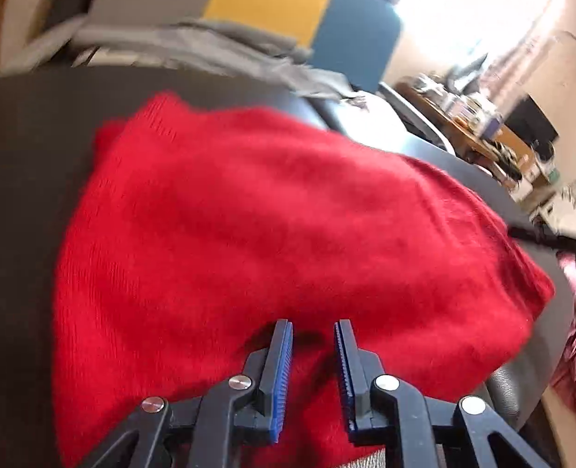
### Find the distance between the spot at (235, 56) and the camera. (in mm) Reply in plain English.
The depth of the spot at (235, 56) is 653 mm.

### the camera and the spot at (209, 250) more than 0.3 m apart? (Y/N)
N

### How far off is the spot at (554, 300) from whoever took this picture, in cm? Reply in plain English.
The spot at (554, 300) sits 41.5 cm from the camera.

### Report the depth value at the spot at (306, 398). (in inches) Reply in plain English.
From where the picture was taken, the spot at (306, 398) is about 4.6 in away.

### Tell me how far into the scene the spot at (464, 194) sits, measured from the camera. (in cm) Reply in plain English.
The spot at (464, 194) lies at roughly 27.4 cm from the camera.

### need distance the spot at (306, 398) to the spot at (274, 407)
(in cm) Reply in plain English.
In the real scene, the spot at (306, 398) and the spot at (274, 407) are separated by 5.5 cm, point to point.

